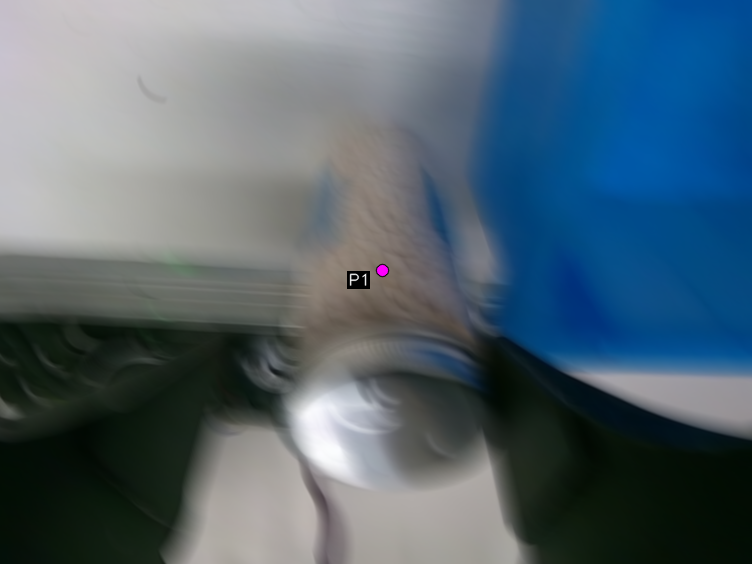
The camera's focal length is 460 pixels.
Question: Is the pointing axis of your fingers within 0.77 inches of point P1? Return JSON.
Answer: {"estimate": false}

